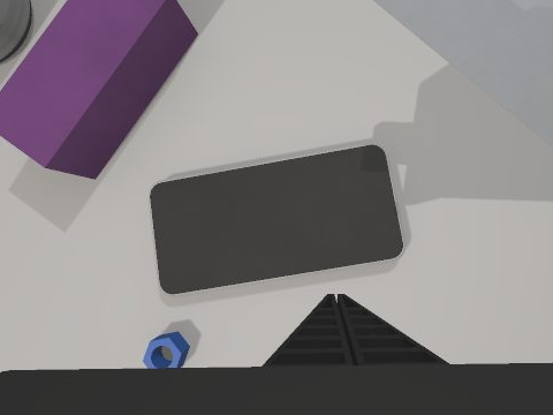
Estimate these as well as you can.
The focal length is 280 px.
> Camera distance of the nut at column 157, row 352? Use mm. Roughly is fine. Digits only.
170
> How much distance lies between the block at column 90, row 81 and the nut at column 157, row 352, point to point? Use mm. Roughly is fine. Digits only.
151
> Looking at this photo, would you say the block at column 90, row 81 is nearer to the camera than the spot at pixel column 22, row 360? (Y/N)
Y
> Could you estimate how much farther the spot at pixel column 22, row 21 is from the camera than the spot at pixel column 254, row 312? Use mm. Roughly is fine. Digits only.
35
